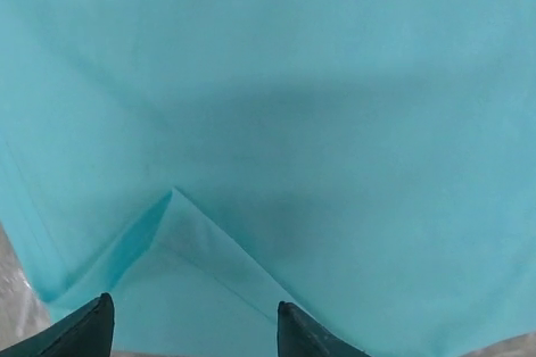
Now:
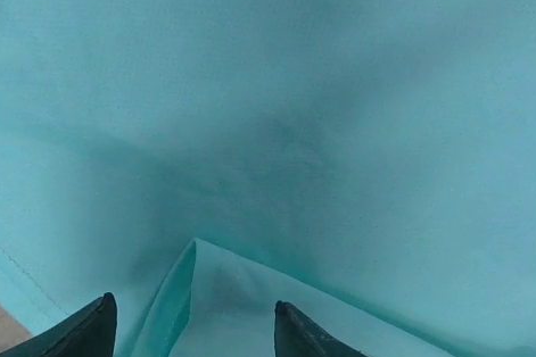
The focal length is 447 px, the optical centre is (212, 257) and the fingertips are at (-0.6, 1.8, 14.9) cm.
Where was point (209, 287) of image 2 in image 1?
[170, 231]
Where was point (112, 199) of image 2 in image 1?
[118, 136]
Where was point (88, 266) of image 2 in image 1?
[79, 188]
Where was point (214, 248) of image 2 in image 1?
[185, 200]
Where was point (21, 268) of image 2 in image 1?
[20, 173]
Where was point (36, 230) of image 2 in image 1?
[48, 144]
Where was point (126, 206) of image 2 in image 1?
[127, 145]
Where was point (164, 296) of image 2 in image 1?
[131, 229]
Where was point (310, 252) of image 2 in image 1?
[253, 227]
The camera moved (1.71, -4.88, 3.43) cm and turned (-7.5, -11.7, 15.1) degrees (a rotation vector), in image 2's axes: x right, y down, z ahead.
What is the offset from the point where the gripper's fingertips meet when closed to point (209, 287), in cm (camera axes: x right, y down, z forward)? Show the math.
Match in image 1: (170, 231)
Lens distortion: small
Corrected for the turn = (170, 231) rotated by (7.5, 11.7, -15.1) degrees = (247, 172)
Disparity in y = 172 - 287 = -115 px
Pixels from centre = 172 - 257 = -85 px
Depth = (focal length * move down - pixels from centre * move ahead) / disparity = (447 * (-4.88) - (-85) * 3.43) / (-115) = (-2181.36 - (-291.55)) / (-115) = -1889.81 / (-115) = 16.4 cm
Right of the camera = (x - centre x) * depth / focal length = (209 - 212) * 16.4 / 447 = -0.1 cm
Down from the camera = (y - centre y) * depth / focal length = (287 - 257) * 16.4 / 447 = 1.1 cm
From the fingertips = (right, down, depth) - fingertips = (-0.1, 1.1, 16.4) - (-0.6, 1.8, 14.9) = (0.5, -0.7, 1.5) cm
Would closing now pinch that exact spot? maybe
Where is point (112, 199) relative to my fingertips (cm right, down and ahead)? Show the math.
Match in image 1: (118, 136)
Lens distortion: small
Corrected for the turn = (118, 136) rotated by (7.5, 11.7, -15.1) degrees = (172, 93)
Disparity in y = 93 - 199 = -106 px
Pixels from centre = 93 - 257 = -164 px
Depth = (focal length * move down - pixels from centre * move ahead) / disparity = (447 * (-4.88) - (-164) * 3.43) / (-106) = (-2181.36 - (-562.52)) / (-106) = -1618.84 / (-106) = 15.3 cm
Right of the camera = (x - centre x) * depth / focal length = (112 - 212) * 15.3 / 447 = -3.4 cm
Down from the camera = (y - centre y) * depth / focal length = (199 - 257) * 15.3 / 447 = -2.0 cm
From the fingertips = (right, down, depth) - fingertips = (-3.4, -2.0, 15.3) - (-0.6, 1.8, 14.9) = (-2.8, -3.8, 0.4) cm
Would closing now pinch that exact spot? no
